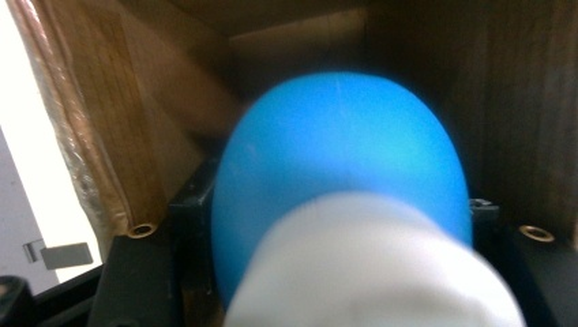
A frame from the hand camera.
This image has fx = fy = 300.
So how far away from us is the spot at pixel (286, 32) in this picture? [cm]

19.0 cm

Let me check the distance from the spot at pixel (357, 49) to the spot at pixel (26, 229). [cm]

32.2 cm

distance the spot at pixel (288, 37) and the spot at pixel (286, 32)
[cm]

0.3 cm

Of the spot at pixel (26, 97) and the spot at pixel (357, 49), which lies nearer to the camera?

the spot at pixel (357, 49)

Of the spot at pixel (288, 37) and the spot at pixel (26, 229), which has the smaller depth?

the spot at pixel (288, 37)

